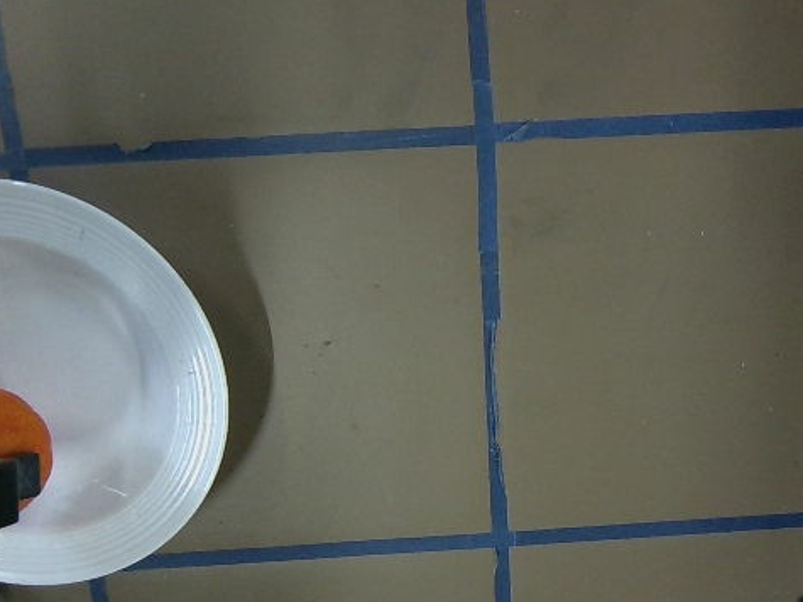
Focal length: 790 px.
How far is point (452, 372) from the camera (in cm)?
45.0
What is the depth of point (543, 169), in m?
0.42
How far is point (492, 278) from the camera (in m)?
0.44
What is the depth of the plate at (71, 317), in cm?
43.7
